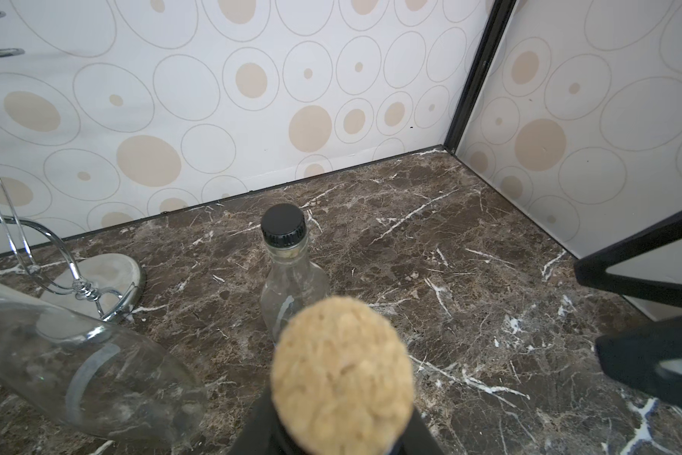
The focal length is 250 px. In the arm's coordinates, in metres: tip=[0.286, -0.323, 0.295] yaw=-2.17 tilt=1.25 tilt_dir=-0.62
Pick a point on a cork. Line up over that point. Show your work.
Cork: at (340, 370)
Where the gripper would land: (331, 370)
Error right in the picture: about 0.000 m
Error up in the picture: about -0.014 m
Picture right, in the arm's axes = (cos(yaw), sin(yaw)) = (cos(-2.17), sin(-2.17)) = (-0.564, -0.826)
Picture up, in the arm's axes = (-sin(yaw), cos(yaw)) = (0.826, -0.564)
Move = error right * picture right + error up * picture up = 0.000 * (-0.564, -0.826) + (-0.014) * (0.826, -0.564) = (-0.012, 0.008) m
Goal = tip + move = (0.286, -0.323) + (-0.012, 0.008) = (0.274, -0.315) m
Distance to move = sqrt((-0.012)^2 + 0.008^2) = 0.014 m
Lined up before moving (within 0.02 m)? 0.014 < 0.02, so yes
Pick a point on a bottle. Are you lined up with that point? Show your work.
Bottle: at (297, 281)
Where the gripper would land: (331, 370)
Error right in the picture: about -0.023 m
Error up in the picture: about 0.078 m
Picture right, in the arm's axes = (cos(yaw), sin(yaw)) = (cos(-2.17), sin(-2.17)) = (-0.564, -0.826)
Picture up, in the arm's axes = (-sin(yaw), cos(yaw)) = (0.826, -0.564)
Move = error right * picture right + error up * picture up = -0.023 * (-0.564, -0.826) + 0.078 * (0.826, -0.564) = (0.077, -0.025) m
Goal = tip + move = (0.286, -0.323) + (0.077, -0.025) = (0.363, -0.348) m
Distance to move = sqrt(0.077^2 + (-0.025)^2) = 0.081 m
Lined up (within 0.02 m)? 0.081 >= 0.02, so no
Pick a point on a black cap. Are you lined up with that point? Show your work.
Black cap: at (282, 220)
Where the gripper would land: (331, 370)
Error right in the picture: about -0.030 m
Error up in the picture: about 0.087 m
Picture right, in the arm's axes = (cos(yaw), sin(yaw)) = (cos(-2.17), sin(-2.17)) = (-0.564, -0.826)
Picture up, in the arm's axes = (-sin(yaw), cos(yaw)) = (0.826, -0.564)
Move = error right * picture right + error up * picture up = -0.030 * (-0.564, -0.826) + 0.087 * (0.826, -0.564) = (0.089, -0.024) m
Goal = tip + move = (0.286, -0.323) + (0.089, -0.024) = (0.375, -0.347) m
Distance to move = sqrt(0.089^2 + (-0.024)^2) = 0.092 m
Lined up (within 0.02 m)? 0.092 >= 0.02, so no
